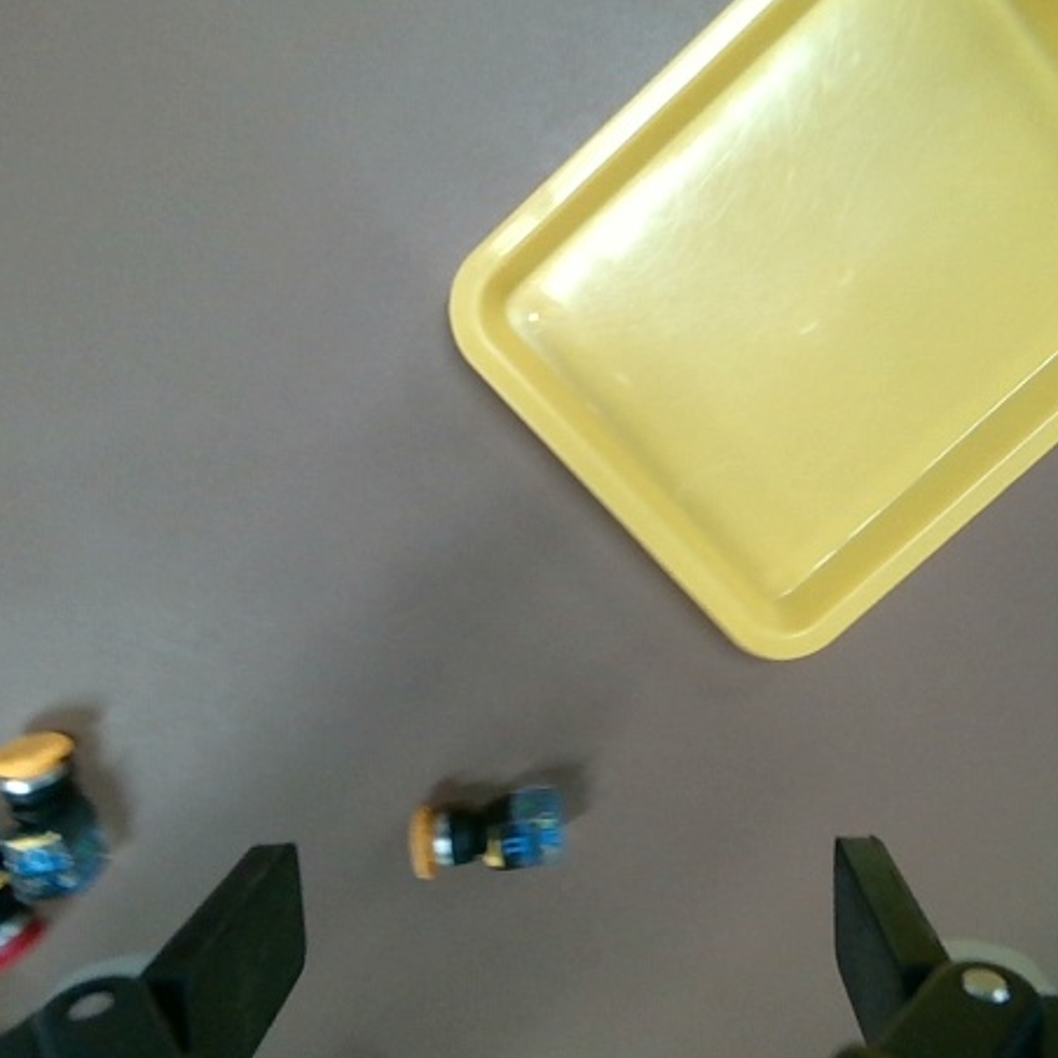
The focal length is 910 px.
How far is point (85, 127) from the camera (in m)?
0.412
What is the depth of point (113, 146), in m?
0.415
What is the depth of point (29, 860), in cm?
45.4
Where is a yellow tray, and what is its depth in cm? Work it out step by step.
Pixel: (916, 202)
Edge pixels: (683, 52), (1041, 454)
Size in the image = sqrt((1041 - 683)^2 + (454 - 52)^2) = 538 px
Physical size: about 26.1 cm
Distance from the camera = focal length * physical size / size in the image = 910 * 26.1 / 538 = 44.1 cm
